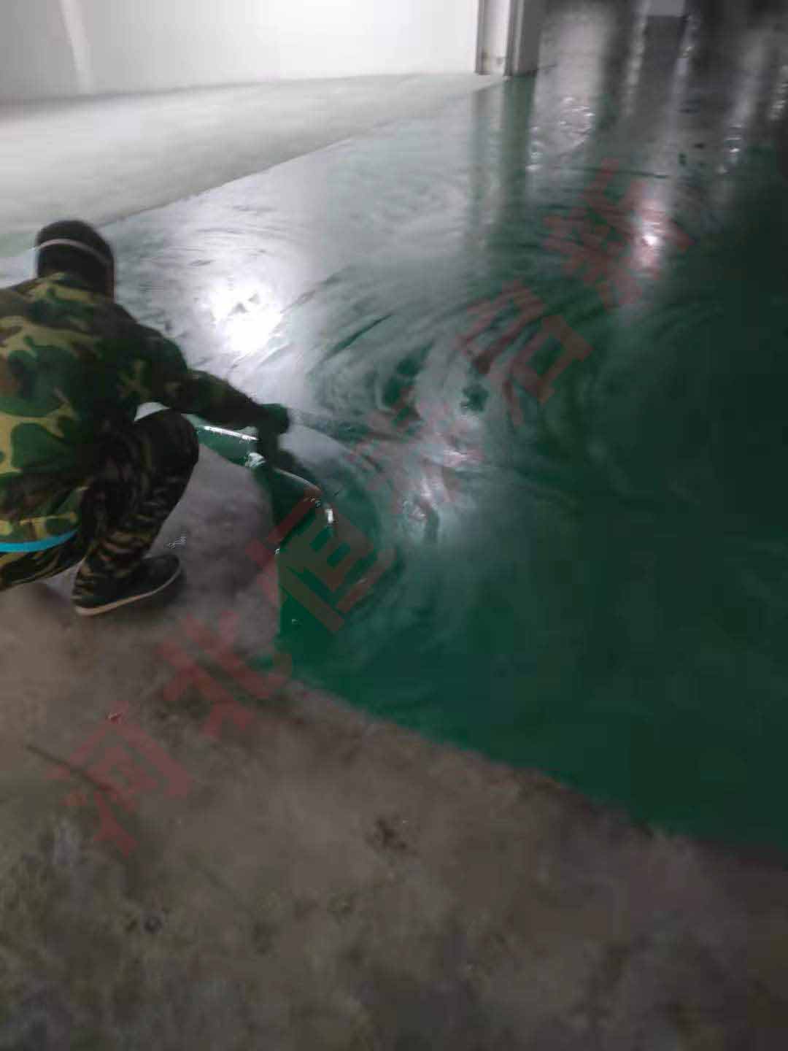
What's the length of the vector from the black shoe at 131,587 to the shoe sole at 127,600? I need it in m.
around 0.03 meters
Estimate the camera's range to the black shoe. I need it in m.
around 2.27 meters
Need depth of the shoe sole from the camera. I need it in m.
around 2.26 meters
